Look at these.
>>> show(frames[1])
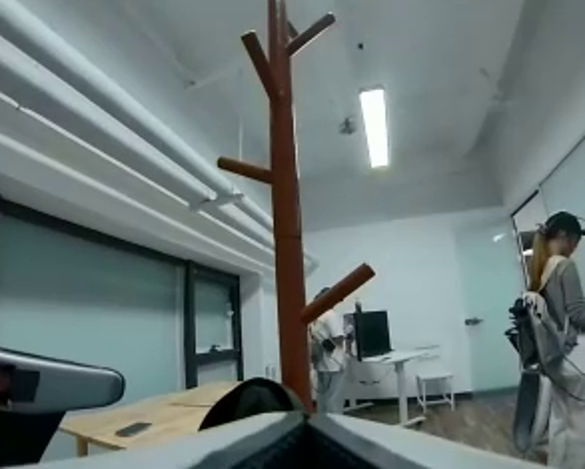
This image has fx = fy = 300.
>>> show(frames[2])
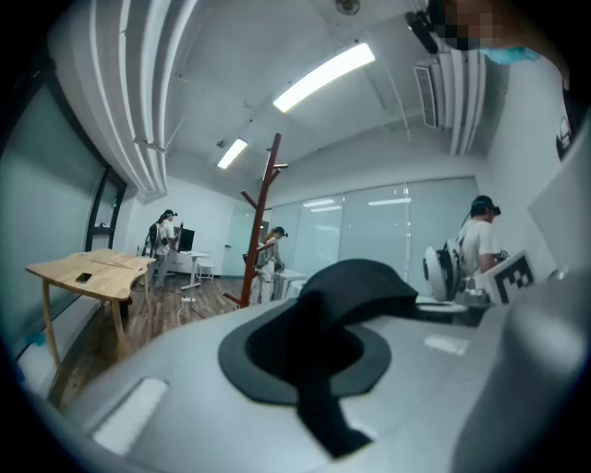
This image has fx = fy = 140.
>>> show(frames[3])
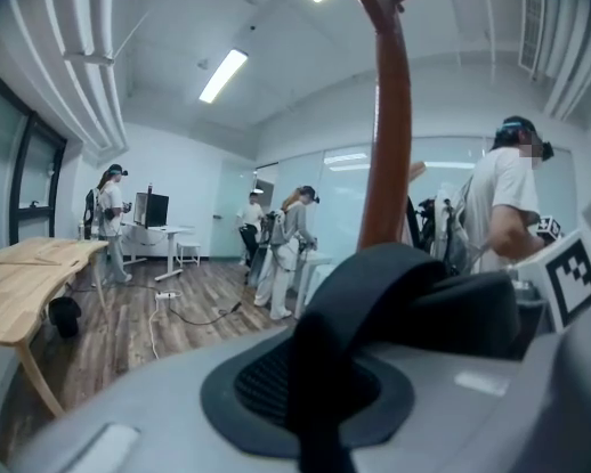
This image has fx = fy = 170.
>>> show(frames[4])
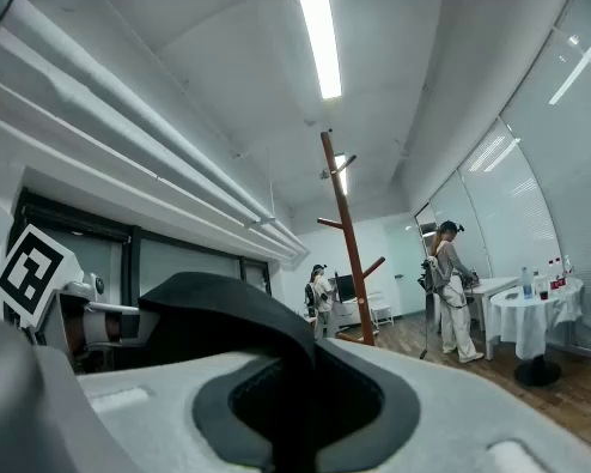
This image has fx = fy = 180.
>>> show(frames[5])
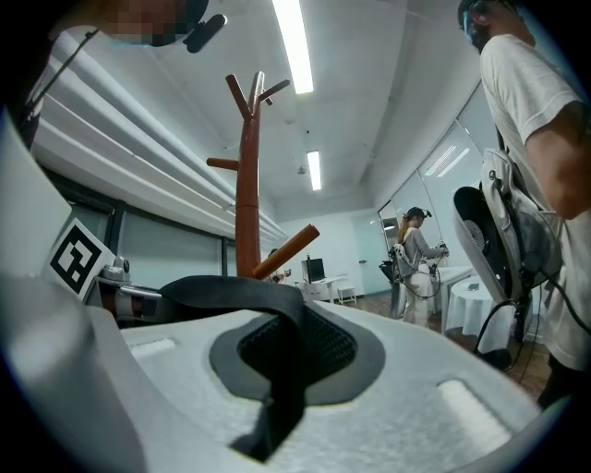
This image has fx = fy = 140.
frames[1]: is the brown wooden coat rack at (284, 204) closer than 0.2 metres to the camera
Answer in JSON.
{"result": false}
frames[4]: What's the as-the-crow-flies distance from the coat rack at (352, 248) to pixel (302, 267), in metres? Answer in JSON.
{"result_m": 4.19}
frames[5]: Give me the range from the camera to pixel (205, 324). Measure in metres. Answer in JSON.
{"result_m": 0.06}
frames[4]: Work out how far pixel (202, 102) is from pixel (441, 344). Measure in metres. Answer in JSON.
{"result_m": 4.58}
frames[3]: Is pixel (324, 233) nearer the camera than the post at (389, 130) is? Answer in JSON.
{"result": false}
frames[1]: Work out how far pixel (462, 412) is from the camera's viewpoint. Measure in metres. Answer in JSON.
{"result_m": 2.89}
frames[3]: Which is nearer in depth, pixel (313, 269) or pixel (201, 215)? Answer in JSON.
{"result": "pixel (313, 269)"}
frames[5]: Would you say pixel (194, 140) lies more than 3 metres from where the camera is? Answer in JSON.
{"result": false}
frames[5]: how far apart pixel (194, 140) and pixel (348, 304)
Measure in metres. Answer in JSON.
{"result_m": 4.62}
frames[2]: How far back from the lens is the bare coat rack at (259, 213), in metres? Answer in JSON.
{"result_m": 0.58}
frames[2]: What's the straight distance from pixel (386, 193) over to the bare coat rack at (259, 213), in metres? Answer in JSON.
{"result_m": 2.42}
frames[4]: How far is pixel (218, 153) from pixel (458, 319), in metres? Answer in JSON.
{"result_m": 3.56}
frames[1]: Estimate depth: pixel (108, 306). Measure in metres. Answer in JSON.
{"result_m": 1.93}
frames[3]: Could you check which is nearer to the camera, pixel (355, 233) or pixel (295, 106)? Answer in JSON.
{"result": "pixel (355, 233)"}
